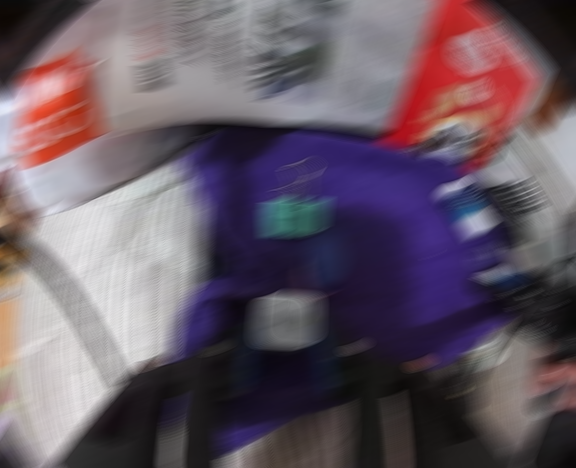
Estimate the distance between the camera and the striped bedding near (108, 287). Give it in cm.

12.6

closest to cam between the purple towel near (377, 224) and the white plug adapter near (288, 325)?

white plug adapter

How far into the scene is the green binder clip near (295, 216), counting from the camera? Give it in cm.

15.6

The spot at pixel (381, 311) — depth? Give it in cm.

14.5

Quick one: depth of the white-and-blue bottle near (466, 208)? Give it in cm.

19.6

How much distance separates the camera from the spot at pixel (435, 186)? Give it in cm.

23.1

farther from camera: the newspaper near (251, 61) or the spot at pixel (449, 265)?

spot at pixel (449, 265)

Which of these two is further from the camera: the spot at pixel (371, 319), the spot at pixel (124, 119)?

spot at pixel (371, 319)

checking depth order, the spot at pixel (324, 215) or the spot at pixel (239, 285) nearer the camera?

spot at pixel (239, 285)

